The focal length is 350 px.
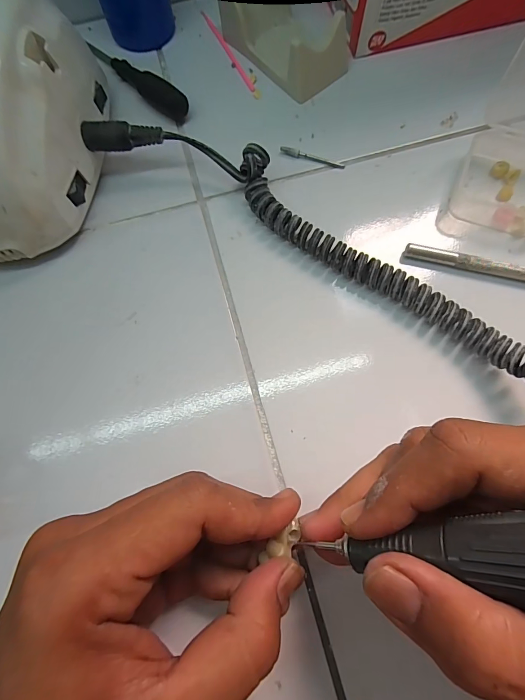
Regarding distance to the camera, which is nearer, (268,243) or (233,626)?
(233,626)

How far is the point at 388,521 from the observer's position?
0.385 feet

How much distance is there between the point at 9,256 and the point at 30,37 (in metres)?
0.11

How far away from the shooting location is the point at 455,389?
19.2 cm

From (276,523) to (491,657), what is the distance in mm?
73

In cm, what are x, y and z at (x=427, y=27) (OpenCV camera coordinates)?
(11.6, -22.6, 24.6)

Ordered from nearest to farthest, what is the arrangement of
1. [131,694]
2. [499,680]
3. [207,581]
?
[499,680]
[131,694]
[207,581]

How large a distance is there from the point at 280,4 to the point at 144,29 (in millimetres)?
101

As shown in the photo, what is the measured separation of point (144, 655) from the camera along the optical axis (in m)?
0.12

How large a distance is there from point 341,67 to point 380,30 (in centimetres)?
3.3

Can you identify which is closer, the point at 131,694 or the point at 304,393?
the point at 131,694

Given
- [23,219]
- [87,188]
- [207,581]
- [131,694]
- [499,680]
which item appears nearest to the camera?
[499,680]

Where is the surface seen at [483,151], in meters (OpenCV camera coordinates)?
(0.139, -0.125, 0.222)

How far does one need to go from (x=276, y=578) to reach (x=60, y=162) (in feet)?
0.76

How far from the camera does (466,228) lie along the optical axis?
0.22 metres

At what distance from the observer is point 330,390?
0.20 meters

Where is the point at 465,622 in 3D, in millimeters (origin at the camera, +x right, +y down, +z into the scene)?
(54, 72, 95)

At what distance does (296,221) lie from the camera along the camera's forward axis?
0.678ft

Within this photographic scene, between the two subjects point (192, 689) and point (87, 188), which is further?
point (87, 188)

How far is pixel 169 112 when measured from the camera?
0.803ft

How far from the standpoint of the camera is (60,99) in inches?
7.52

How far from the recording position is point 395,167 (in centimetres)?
23.2
